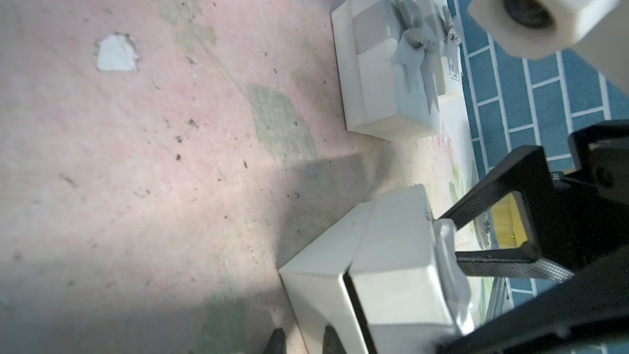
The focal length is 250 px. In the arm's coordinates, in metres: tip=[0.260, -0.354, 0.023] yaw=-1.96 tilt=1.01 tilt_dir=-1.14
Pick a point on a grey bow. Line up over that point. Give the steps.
Grey bow: pixel (415, 38)
Going straight down, the gripper lands at: (303, 331)
Error right in the image ≈ 0.055 m
Error up in the image ≈ 0.136 m
Image right, in the arm's axes = (cos(yaw), sin(yaw)) = (cos(-1.96), sin(-1.96)) = (-0.379, -0.925)
Image up, in the arm's axes = (-sin(yaw), cos(yaw)) = (0.925, -0.379)
Move = error right * image right + error up * image up = 0.055 * (-0.379, -0.925) + 0.136 * (0.925, -0.379) = (0.105, -0.102) m
Target = tip + move = (0.260, -0.354) + (0.105, -0.102) = (0.365, -0.456) m
Distance to move = sqrt(0.105^2 + (-0.102)^2) = 0.146 m
Lined up before moving (within 0.02 m)? 0.146 >= 0.02, so no
